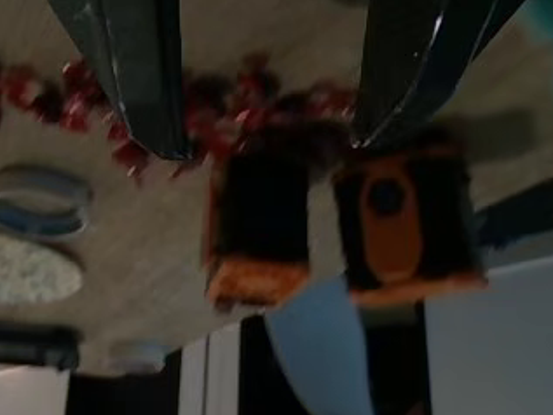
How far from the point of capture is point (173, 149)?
0.100 m

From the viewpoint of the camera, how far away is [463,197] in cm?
44.4

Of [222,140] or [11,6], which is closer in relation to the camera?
[11,6]

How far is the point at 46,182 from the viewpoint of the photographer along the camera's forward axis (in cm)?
48.6

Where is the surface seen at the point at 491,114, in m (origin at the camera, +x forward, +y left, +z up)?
(0.427, -0.126, 0.054)

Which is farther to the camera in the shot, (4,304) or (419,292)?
(4,304)

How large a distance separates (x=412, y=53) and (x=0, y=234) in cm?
54.8

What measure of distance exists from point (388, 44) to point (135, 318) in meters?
0.747

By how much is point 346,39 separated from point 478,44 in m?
0.290

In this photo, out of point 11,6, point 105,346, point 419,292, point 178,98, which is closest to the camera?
point 178,98

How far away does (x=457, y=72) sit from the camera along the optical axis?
8.6 centimetres

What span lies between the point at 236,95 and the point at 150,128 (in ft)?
1.036

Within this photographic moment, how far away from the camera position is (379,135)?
10.7 centimetres

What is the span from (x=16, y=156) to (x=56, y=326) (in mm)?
425

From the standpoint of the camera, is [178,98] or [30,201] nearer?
[178,98]

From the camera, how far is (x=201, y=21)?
13.86 inches

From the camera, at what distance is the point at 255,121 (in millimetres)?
421

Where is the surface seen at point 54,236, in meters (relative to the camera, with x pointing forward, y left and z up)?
(0.551, 0.177, -0.023)

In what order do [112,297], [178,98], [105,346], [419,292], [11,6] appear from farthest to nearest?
[105,346], [112,297], [419,292], [11,6], [178,98]

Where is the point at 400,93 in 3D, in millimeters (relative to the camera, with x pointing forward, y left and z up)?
(94, -16, 15)

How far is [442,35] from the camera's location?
0.081 metres

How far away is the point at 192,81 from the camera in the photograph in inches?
15.58

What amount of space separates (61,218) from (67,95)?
175 millimetres
